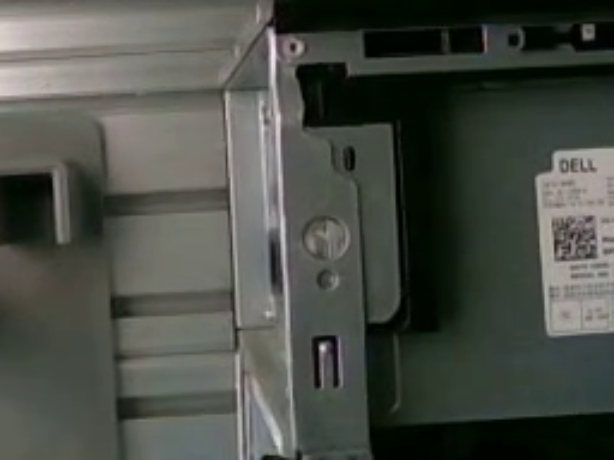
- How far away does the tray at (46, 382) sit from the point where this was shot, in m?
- 0.362 metres.
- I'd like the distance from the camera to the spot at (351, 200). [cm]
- 20.8 centimetres.
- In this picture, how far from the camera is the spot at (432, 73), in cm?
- 21.3 centimetres.
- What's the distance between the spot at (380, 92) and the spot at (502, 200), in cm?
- 3.9 centimetres.
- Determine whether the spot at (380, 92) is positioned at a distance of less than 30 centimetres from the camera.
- Yes.
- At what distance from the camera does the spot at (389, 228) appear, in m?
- 0.210 metres.
